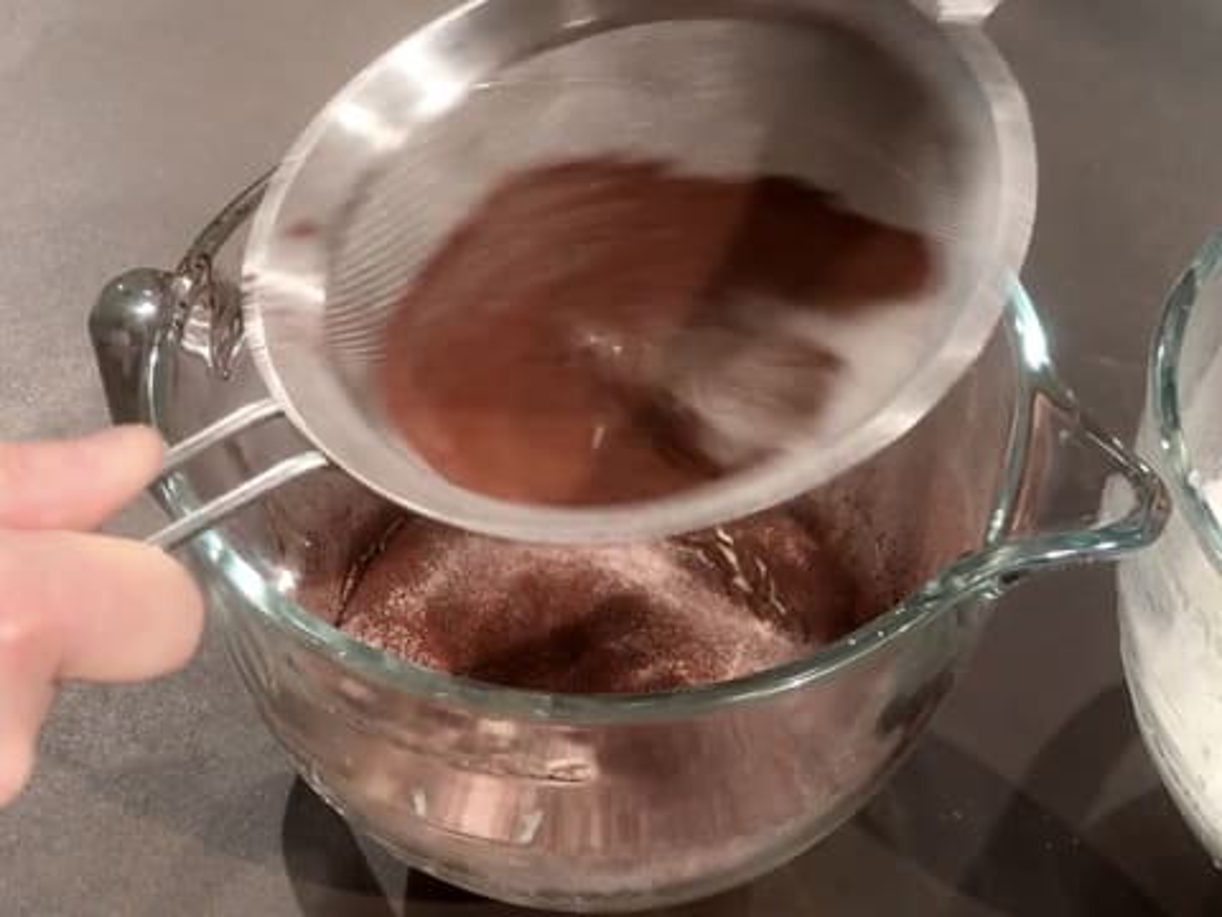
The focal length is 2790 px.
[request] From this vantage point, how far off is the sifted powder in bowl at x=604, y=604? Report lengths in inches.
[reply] about 25.7 inches
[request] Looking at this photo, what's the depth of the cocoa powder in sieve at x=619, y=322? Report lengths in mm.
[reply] about 605 millimetres
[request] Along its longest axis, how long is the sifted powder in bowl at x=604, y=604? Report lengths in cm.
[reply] about 12.2 centimetres
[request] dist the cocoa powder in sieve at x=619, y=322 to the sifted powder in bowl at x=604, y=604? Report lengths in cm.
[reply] about 8.0 centimetres
